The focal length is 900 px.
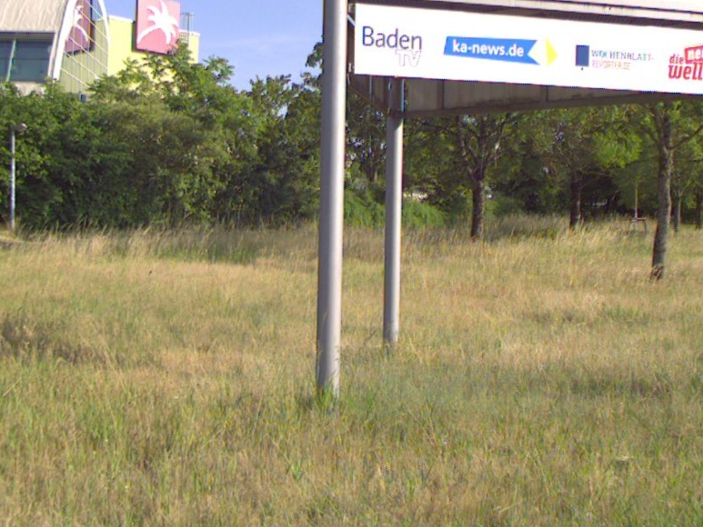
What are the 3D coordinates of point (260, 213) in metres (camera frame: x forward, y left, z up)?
(40.74, 4.15, 2.15)

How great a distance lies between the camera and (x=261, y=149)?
138 feet

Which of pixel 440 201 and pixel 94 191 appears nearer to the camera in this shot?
pixel 94 191

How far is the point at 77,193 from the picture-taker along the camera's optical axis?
101ft

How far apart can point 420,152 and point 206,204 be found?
10376mm

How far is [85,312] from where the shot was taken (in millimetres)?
11205

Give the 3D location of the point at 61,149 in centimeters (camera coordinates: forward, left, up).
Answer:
(2999, 995, 375)

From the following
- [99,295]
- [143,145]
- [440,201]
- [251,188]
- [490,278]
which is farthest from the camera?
[440,201]

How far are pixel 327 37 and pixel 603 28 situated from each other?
2069 mm

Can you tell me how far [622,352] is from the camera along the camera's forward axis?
869 centimetres

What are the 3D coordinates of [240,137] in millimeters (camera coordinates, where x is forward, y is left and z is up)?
(39787, 4988, 5410)

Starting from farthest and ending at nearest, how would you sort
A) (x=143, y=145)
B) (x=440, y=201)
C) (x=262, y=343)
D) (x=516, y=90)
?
(x=440, y=201) > (x=143, y=145) > (x=262, y=343) > (x=516, y=90)

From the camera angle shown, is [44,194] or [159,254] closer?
[159,254]

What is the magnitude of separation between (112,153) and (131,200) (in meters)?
3.69

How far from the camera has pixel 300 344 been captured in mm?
9523

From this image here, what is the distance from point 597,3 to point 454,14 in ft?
3.69

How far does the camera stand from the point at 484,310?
43.0 ft

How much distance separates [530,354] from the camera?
352 inches

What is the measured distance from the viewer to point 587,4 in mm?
6509

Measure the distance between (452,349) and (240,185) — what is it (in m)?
31.1

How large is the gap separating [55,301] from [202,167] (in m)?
26.1

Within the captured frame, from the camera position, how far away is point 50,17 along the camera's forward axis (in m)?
50.1

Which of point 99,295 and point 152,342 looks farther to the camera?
point 99,295
